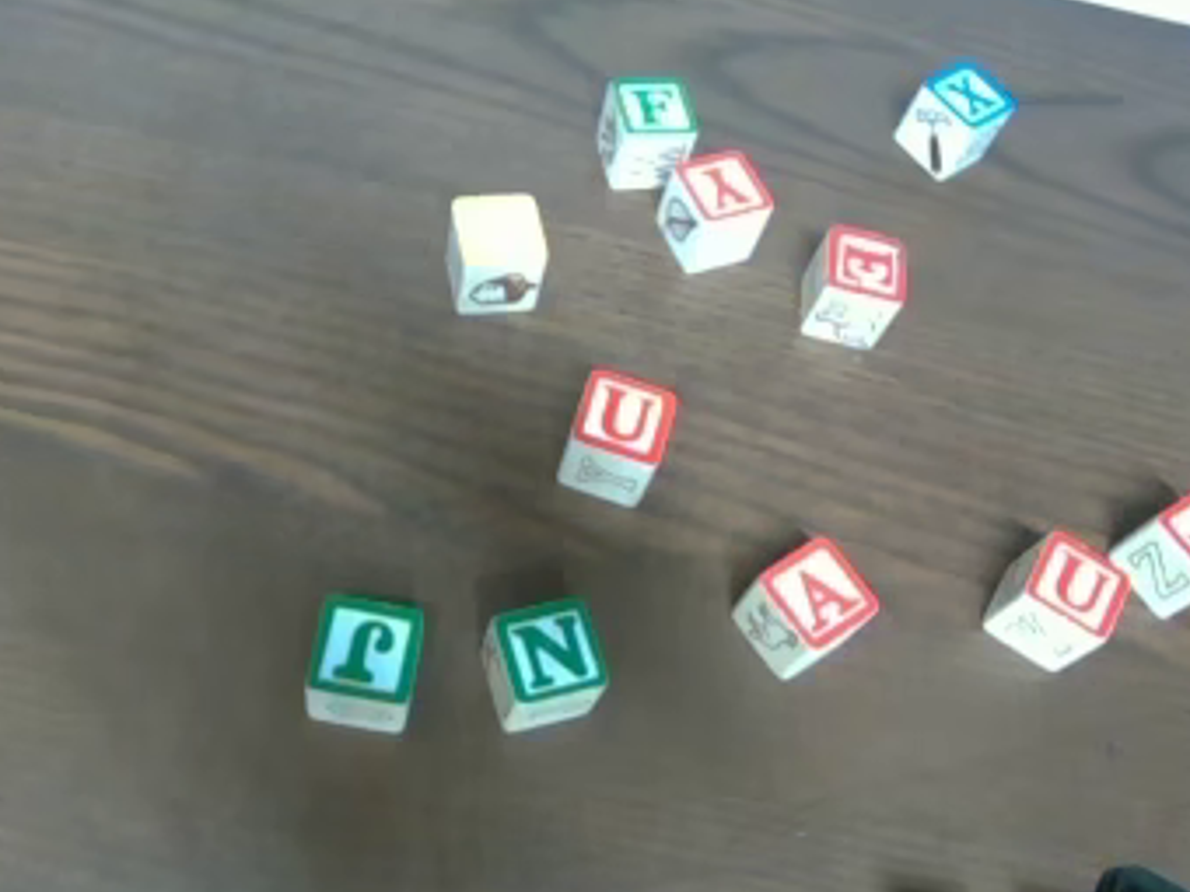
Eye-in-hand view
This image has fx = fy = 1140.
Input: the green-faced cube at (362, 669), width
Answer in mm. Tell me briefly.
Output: roughly 30 mm
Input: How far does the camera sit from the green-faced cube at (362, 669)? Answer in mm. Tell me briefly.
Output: Depth: 328 mm.
